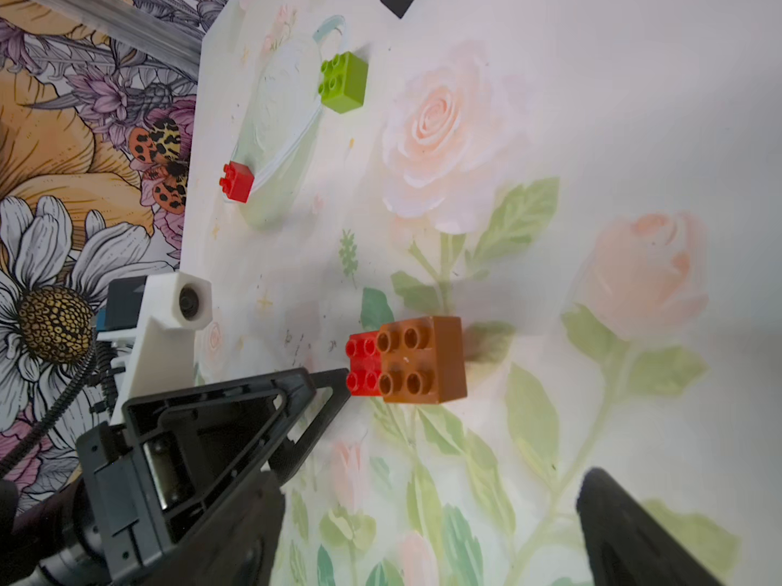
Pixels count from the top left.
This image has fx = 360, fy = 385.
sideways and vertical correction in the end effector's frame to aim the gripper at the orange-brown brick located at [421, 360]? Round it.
Left by 1 centimeter, then down by 3 centimeters.
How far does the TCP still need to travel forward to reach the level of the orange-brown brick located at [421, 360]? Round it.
Roughly 8 centimeters.
